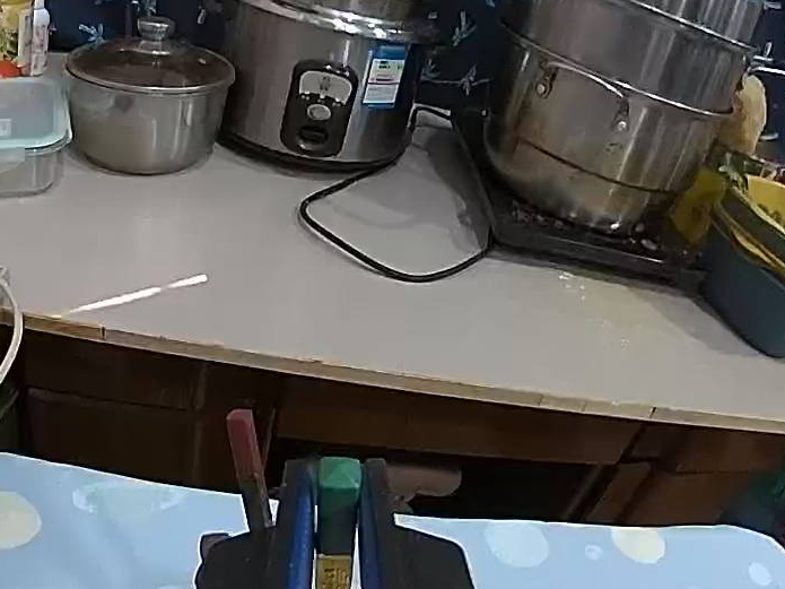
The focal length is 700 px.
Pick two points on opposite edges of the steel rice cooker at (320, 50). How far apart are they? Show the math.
True span ≈ 23.0 cm
Edges: (225, 24), (418, 78)
Apparent span = sqrt((418 - 225)^2 + (78 - 24)^2) = 200 px
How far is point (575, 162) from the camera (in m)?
0.70
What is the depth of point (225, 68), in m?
0.73
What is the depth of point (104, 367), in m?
0.69
